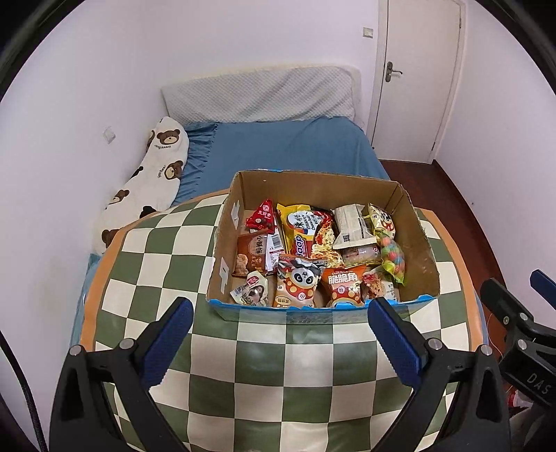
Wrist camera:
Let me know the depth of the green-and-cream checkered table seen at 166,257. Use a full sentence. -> The green-and-cream checkered table seen at 166,257 sits 39.7 cm from the camera.
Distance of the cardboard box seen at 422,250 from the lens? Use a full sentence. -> In this image, the depth of the cardboard box seen at 422,250 is roughly 31.8 cm.
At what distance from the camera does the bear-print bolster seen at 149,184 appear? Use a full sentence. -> The bear-print bolster seen at 149,184 is at a depth of 103.4 cm.
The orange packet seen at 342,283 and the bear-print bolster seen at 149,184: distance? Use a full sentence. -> From the orange packet seen at 342,283 to the bear-print bolster seen at 149,184 it is 116.8 cm.
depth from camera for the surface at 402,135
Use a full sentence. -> Relative to the camera, the surface at 402,135 sits at a depth of 171.5 cm.
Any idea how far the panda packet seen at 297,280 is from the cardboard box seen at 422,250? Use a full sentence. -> A straight line from the panda packet seen at 297,280 to the cardboard box seen at 422,250 would be 23.0 cm long.
